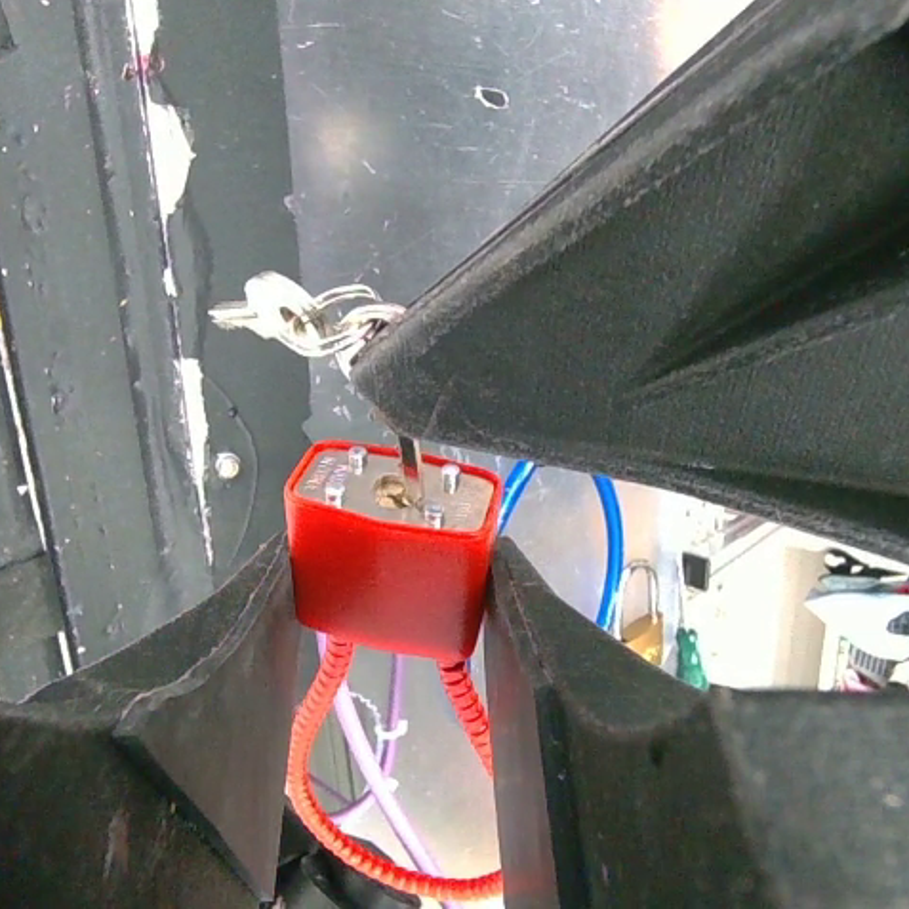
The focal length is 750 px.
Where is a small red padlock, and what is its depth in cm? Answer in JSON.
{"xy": [389, 545], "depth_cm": 11.5}
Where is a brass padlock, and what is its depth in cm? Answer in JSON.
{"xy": [643, 633], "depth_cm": 62.0}
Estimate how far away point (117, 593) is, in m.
0.309
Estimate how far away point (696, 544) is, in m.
0.670
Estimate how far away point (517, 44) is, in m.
0.409
